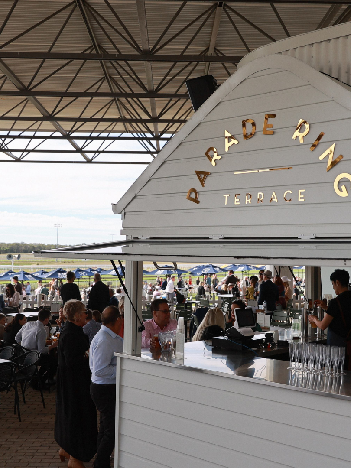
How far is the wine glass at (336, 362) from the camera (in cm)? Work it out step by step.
Edges: (336, 345), (337, 376)
Actual size ≈ 24.2 cm
Size in the image = √((337 - 336)² + (376 - 345)²) = 31 px
Focal length ≈ 490 px
Distance from the camera = focal length · actual size / size in the image = 490 · 24.2 / 31 = 382.5 cm
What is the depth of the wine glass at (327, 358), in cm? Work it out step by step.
Edges: (327, 344), (327, 375)
Actual size ≈ 24.4 cm
Size in the image = 375 - 344 = 31 px
Distance from the camera = focal length · actual size / size in the image = 490 · 24.4 / 31 = 385.7 cm
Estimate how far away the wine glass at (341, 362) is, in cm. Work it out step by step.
Edges: (341, 346), (343, 373)
Actual size ≈ 22.4 cm
Size in the image = √((343 - 341)² + (373 - 346)²) = 27 px
Distance from the camera = focal length · actual size / size in the image = 490 · 22.4 / 27 = 406.5 cm
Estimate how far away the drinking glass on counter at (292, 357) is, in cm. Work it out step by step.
Edges: (292, 341), (291, 369)
Actual size ≈ 24.1 cm
Size in the image = √((292 - 291)² + (369 - 341)²) = 28 px
Distance from the camera = focal length · actual size / size in the image = 490 · 24.1 / 28 = 421.8 cm
